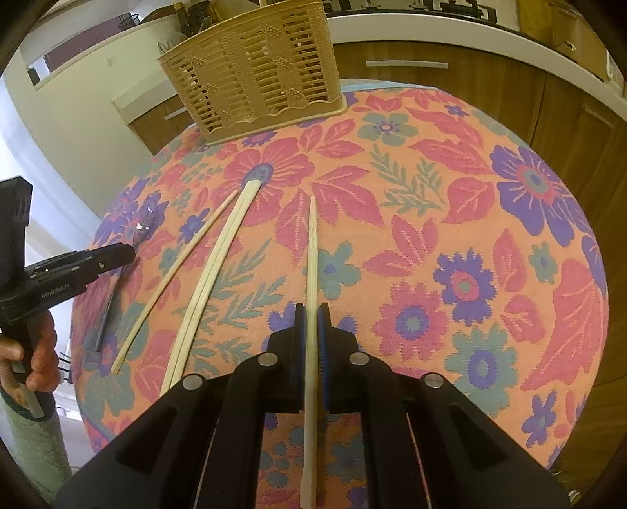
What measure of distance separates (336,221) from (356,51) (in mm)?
352

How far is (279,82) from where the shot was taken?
203mm

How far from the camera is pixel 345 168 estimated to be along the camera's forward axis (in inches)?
7.30

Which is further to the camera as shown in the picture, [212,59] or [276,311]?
[212,59]

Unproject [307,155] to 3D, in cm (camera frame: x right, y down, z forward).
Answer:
(-0.4, -9.0, 20.6)

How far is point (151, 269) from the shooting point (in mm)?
184

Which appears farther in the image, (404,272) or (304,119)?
(304,119)

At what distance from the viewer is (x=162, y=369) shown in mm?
131

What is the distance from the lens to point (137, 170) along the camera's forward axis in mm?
529

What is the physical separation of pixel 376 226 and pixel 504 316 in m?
0.100

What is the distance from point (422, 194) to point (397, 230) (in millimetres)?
38

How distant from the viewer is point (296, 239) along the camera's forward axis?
0.526 feet

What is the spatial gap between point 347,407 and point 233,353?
0.284 feet

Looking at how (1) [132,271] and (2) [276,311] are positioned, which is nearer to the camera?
(2) [276,311]

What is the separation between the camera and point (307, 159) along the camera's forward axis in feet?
0.665

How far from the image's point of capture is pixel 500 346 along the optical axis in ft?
0.307

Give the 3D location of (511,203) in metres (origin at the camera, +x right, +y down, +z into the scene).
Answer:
(0.151, -0.039, 0.133)

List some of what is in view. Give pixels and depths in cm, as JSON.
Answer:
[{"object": "pale chopstick", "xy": [312, 250], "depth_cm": 14.9}, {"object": "orange floral cloth", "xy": [450, 234], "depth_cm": 13.5}]
